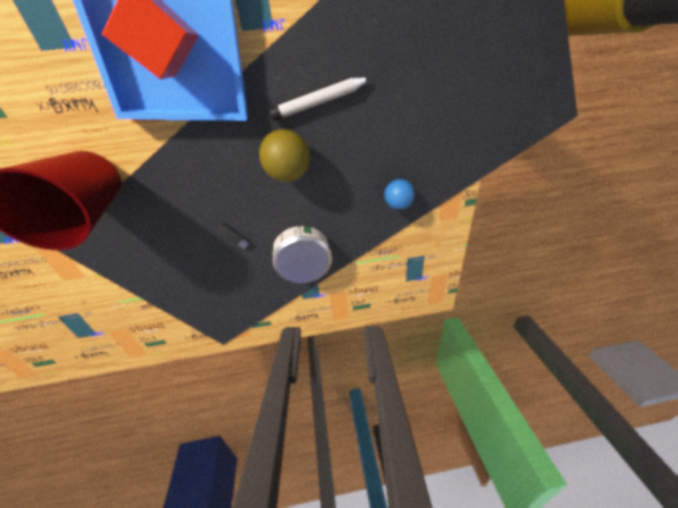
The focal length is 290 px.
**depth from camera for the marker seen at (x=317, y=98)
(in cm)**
31.5 cm.

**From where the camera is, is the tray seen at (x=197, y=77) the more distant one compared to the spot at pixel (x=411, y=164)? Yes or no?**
No.

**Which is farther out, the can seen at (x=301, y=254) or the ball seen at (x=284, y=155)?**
The can.

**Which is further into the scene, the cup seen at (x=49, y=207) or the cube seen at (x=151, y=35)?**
The cup.

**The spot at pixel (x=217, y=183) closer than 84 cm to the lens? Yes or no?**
Yes.

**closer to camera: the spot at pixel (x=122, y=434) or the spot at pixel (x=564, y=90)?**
The spot at pixel (x=564, y=90).

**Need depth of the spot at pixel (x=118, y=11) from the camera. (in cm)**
22.6 cm.

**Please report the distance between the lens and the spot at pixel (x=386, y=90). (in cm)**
33.3 cm.

